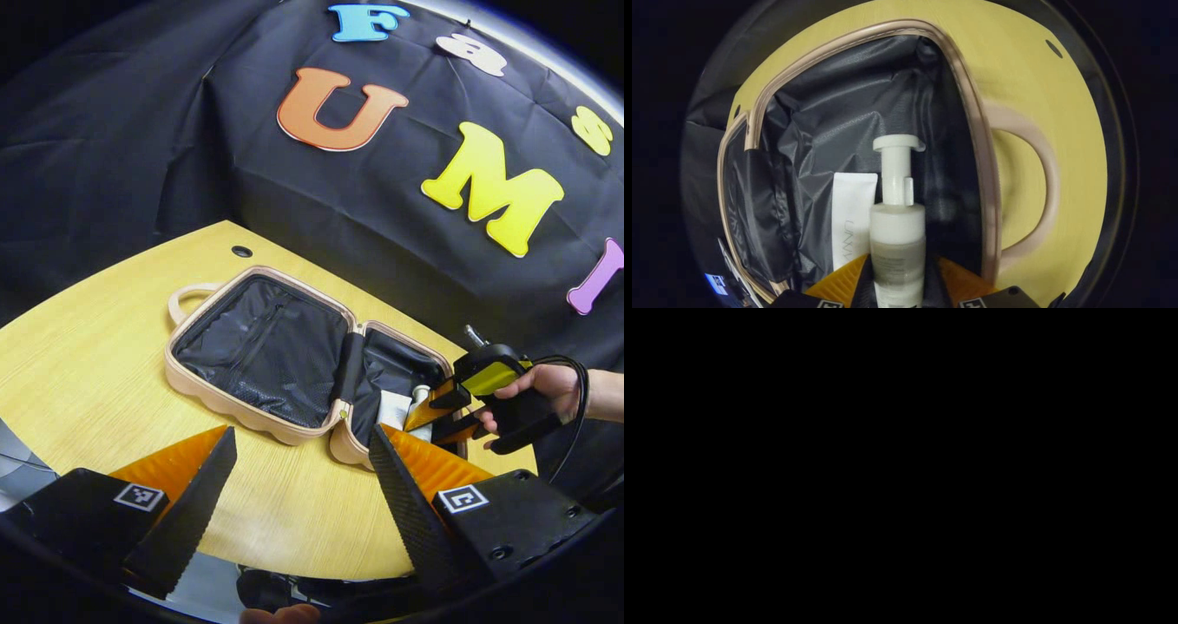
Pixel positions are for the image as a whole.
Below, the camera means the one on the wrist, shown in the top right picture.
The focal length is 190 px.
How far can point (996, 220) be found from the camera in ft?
0.325

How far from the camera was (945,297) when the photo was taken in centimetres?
6.9

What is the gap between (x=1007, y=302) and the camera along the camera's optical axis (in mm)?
52

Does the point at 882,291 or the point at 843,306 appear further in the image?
the point at 882,291

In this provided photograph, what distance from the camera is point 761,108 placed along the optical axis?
0.197 metres

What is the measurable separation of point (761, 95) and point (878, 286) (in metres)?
0.281

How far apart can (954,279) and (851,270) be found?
0.219ft

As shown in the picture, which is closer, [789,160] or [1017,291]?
[1017,291]

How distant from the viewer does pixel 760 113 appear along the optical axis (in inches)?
7.73

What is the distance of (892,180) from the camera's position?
0.389 ft

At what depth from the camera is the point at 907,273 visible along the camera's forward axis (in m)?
0.101

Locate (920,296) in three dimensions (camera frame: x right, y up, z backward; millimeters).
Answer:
(14, -116, -103)

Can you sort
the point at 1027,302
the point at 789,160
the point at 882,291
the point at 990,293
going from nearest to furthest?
the point at 1027,302 < the point at 990,293 < the point at 882,291 < the point at 789,160

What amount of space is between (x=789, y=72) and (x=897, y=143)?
0.183 m

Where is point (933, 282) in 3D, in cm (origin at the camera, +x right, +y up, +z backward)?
(1.9, -8.8, -9.2)

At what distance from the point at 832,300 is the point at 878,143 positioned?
4.37 inches

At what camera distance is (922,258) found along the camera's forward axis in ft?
0.362
